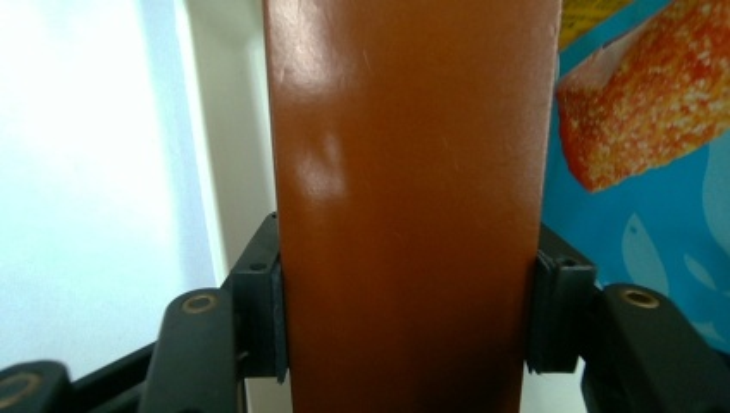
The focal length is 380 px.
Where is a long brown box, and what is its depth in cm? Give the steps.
Position in the image: (405, 172)
Edge pixels: (278, 206), (539, 206)
Span in the image = 539 − 278 = 261 px
Real span ≈ 5.0 cm
Depth = focal length × real span / span in the image = 380 × 5.0 / 261 = 7.3 cm
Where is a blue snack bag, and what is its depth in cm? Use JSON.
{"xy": [663, 198], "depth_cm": 10.6}
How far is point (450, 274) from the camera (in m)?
0.07
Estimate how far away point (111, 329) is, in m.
0.13
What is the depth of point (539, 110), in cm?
6.8
